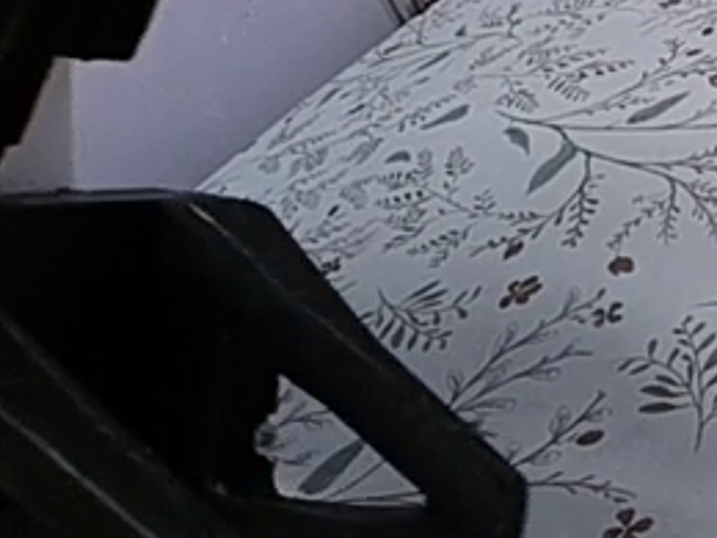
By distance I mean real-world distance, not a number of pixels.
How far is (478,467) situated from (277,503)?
43 mm

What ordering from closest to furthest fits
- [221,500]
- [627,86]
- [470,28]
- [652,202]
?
[221,500], [652,202], [627,86], [470,28]

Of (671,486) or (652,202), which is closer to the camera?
(671,486)

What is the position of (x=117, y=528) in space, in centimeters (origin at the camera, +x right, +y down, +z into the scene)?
(-2.4, 2.5, 8.8)

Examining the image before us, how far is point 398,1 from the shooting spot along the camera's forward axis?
2.697ft

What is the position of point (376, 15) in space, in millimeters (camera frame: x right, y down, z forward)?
(13, -229, 831)

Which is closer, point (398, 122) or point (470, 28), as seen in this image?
point (398, 122)

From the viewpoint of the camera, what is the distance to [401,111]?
580 millimetres

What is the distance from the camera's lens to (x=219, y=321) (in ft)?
0.49

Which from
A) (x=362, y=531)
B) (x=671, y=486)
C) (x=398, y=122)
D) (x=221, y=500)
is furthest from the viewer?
(x=398, y=122)

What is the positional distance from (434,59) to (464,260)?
29.7cm

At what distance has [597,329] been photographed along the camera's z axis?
0.971 ft

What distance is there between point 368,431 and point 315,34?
710 millimetres

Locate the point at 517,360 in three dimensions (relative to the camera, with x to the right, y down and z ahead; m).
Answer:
(0.052, 0.030, 0.305)

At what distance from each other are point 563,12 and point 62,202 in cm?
49.8

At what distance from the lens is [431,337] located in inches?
13.59

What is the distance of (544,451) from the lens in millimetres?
263

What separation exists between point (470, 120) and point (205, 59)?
0.33 metres

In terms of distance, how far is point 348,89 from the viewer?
2.253 feet

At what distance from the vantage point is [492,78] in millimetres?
541

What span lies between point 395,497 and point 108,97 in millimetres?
522

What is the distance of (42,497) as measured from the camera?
0.09 m
